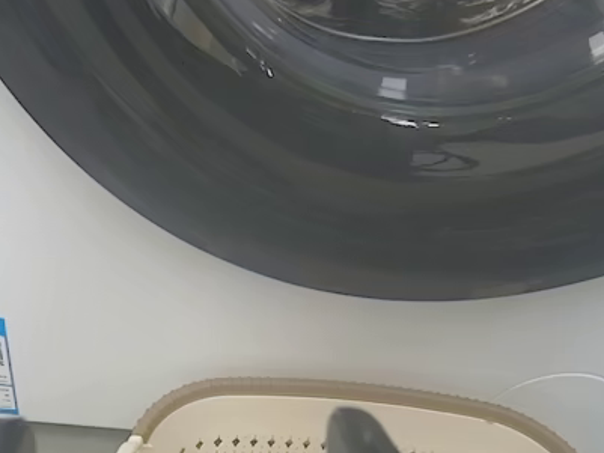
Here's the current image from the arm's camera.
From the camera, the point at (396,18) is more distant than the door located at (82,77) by 6.9 cm.
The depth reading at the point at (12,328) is 47.6 cm.
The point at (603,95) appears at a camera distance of 39.6 cm.
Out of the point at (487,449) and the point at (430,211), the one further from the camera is the point at (487,449).
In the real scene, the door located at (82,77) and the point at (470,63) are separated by 20.1 cm, point to point.
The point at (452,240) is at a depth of 40.7 cm.
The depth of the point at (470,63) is 41.5 cm.
